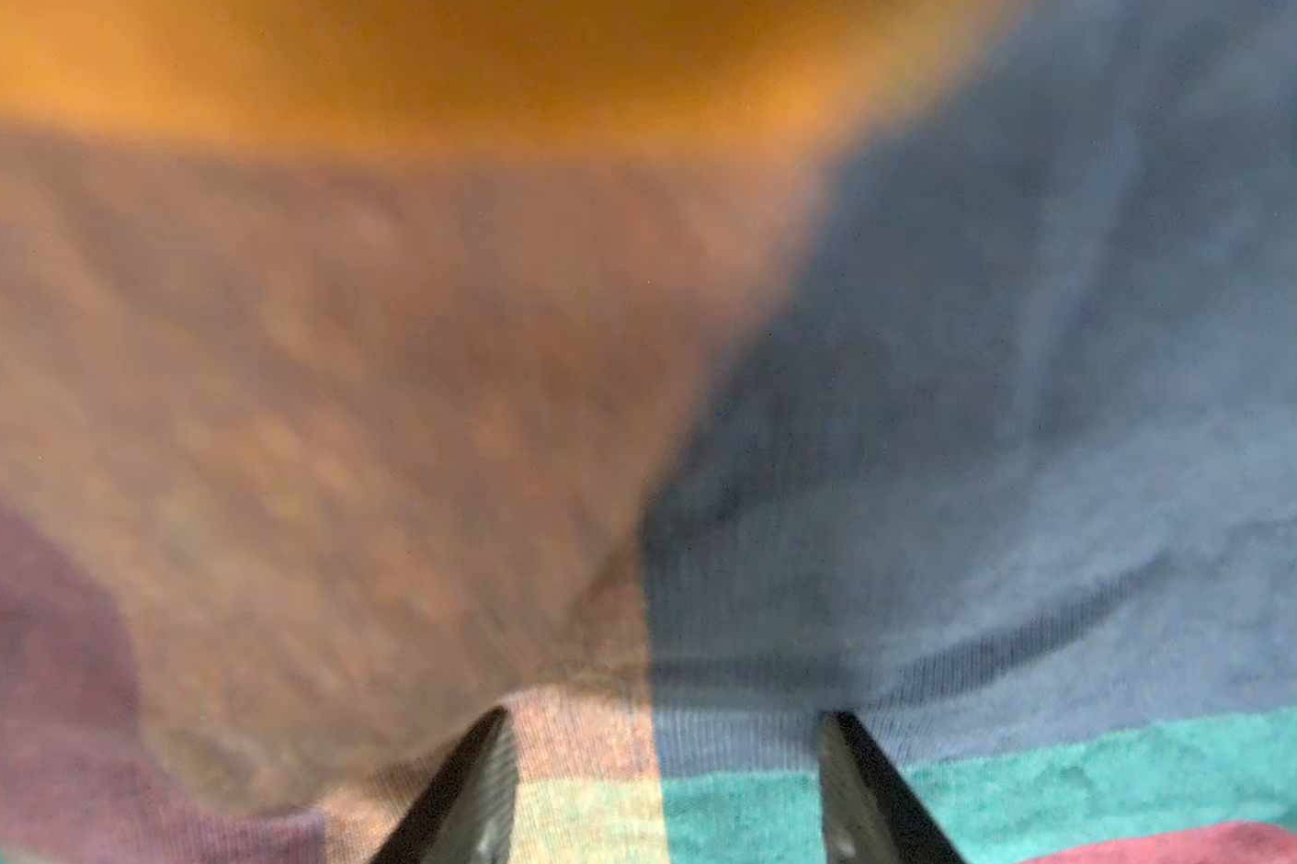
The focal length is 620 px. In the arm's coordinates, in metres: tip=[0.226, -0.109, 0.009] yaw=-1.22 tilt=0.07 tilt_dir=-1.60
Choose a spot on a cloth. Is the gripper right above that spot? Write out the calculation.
Cloth: pixel (1139, 639)
Where the gripper would land: (659, 728)
Gap right in the image ≈ 0.074 m
Gap up in the image ≈ 0.015 m
Image right, in the arm's axes = (cos(yaw), sin(yaw)) = (cos(-1.22), sin(-1.22)) = (0.344, -0.939)
Image up, in the arm's axes = (-sin(yaw), cos(yaw)) = (0.939, 0.344)
Move = gap right × image right + gap up × image up = 0.074 × (0.344, -0.939) + 0.015 × (0.939, 0.344) = (0.040, -0.064) m
Goal = tip + move = (0.226, -0.109) + (0.040, -0.064) = (0.266, -0.173) m
Distance to move = √(0.040² + (-0.064)²) = 0.075 m
Lined up (within 0.02 m)? 0.075 ≥ 0.02, so no
